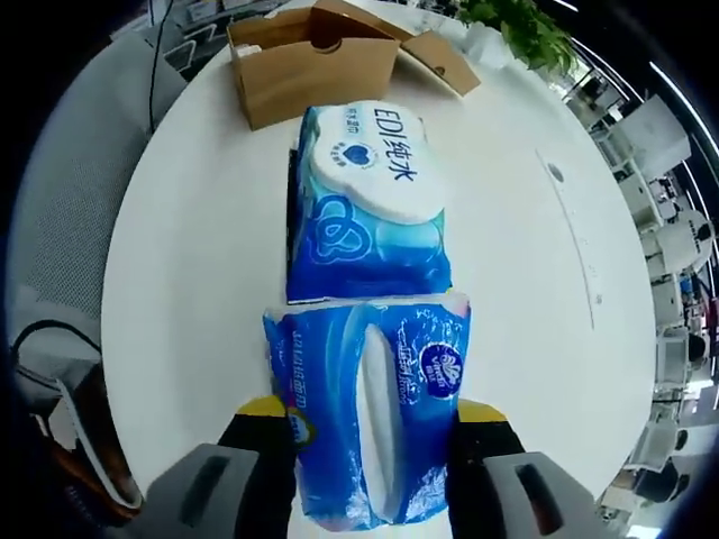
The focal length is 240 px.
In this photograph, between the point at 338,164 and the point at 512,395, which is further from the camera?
the point at 512,395

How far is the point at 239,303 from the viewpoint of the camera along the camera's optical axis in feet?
0.485

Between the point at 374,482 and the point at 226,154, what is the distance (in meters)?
0.265

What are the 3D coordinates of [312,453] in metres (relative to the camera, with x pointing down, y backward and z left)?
(0.058, -0.068, 0.021)

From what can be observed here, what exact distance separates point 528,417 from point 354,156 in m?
0.262

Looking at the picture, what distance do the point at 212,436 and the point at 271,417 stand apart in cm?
10.7

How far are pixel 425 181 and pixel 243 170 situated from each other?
0.160 meters

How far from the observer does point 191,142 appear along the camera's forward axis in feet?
0.541

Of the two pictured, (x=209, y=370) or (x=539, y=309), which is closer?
(x=209, y=370)

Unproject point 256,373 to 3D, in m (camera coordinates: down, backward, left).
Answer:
(0.057, -0.140, 0.077)

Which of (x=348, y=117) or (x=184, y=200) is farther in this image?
(x=184, y=200)

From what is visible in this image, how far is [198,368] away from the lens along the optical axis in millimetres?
131

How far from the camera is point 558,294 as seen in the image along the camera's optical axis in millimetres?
210

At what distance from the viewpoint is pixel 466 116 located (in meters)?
0.249

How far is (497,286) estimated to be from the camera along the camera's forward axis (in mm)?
191

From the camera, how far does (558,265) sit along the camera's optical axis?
0.220m

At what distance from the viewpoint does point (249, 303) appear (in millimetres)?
149

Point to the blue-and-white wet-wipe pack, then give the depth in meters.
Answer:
(369,203), 0.106 meters
